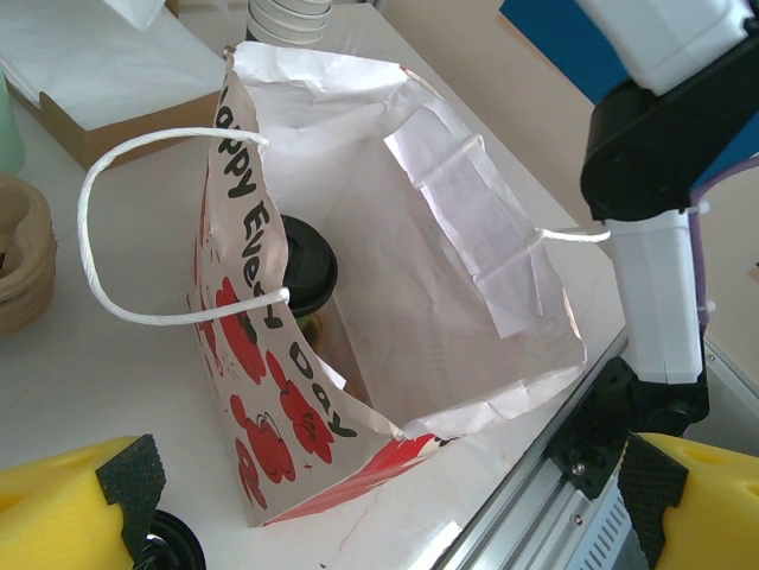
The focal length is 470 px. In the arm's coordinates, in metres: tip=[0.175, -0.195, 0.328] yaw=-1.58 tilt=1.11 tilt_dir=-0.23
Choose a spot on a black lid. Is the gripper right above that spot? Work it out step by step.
Black lid: pixel (312, 264)
Spot straight below the gripper: (214, 567)
Offset right in the image ≈ 0.020 m
Offset up in the image ≈ 0.181 m
Image right, in the arm's axes = (cos(yaw), sin(yaw)) = (cos(-1.58), sin(-1.58)) = (-0.009, -1.000)
Image up, in the arm's axes = (-sin(yaw), cos(yaw)) = (1.000, -0.009)
Move = offset right × image right + offset up × image up = 0.020 × (-0.009, -1.000) + 0.181 × (1.000, -0.009) = (0.181, -0.022) m
New position = tip + move = (0.175, -0.195) + (0.181, -0.022) = (0.356, -0.217) m
Distance to move = √(0.181² + (-0.022)²) = 0.182 m
Lined up (within 0.02 m)? 0.182 ≥ 0.02, so no
